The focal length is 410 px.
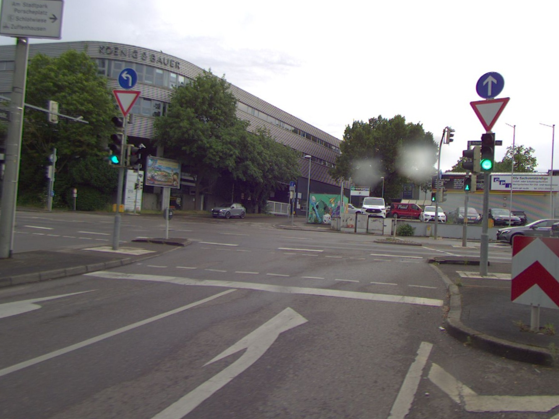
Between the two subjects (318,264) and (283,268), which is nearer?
(283,268)

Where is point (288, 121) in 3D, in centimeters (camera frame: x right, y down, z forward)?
(153, -1437, 6936)

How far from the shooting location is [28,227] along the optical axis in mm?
16564

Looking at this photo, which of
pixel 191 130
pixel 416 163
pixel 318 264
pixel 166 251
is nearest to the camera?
pixel 318 264

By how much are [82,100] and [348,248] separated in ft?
109

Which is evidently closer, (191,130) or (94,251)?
(94,251)

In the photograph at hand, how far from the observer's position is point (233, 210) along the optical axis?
43830 millimetres

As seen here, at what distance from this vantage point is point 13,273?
7.09 meters

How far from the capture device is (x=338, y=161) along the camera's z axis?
7041 centimetres

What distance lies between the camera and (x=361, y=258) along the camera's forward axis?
424 inches

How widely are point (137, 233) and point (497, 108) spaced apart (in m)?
12.9

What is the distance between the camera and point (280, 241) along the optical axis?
14724mm

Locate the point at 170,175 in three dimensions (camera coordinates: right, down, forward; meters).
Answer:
(-11.68, -3.47, 44.62)

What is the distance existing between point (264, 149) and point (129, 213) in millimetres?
17877

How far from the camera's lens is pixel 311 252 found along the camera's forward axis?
38.4 ft

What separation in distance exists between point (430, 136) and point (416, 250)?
63968mm

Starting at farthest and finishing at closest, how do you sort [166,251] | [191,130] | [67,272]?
[191,130], [166,251], [67,272]

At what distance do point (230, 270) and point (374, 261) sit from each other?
150 inches

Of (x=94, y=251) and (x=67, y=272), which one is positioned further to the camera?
(x=94, y=251)

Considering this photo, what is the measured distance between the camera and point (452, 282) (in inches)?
287

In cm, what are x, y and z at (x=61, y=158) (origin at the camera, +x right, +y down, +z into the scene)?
(-2157, -488, 4152)

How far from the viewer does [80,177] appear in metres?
39.0

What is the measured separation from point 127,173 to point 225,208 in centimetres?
1030
